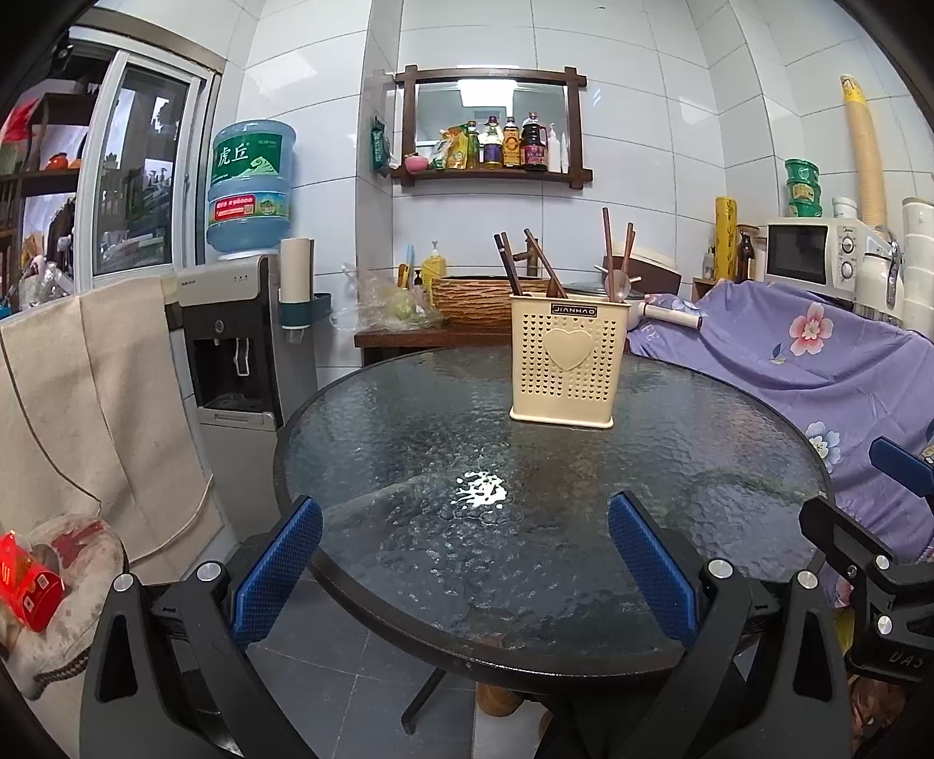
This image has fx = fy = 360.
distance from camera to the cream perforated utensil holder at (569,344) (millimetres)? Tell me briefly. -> The cream perforated utensil holder at (569,344) sits 399 mm from the camera.
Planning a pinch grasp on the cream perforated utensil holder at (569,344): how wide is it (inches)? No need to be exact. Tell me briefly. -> The cream perforated utensil holder at (569,344) is roughly 5 in across.
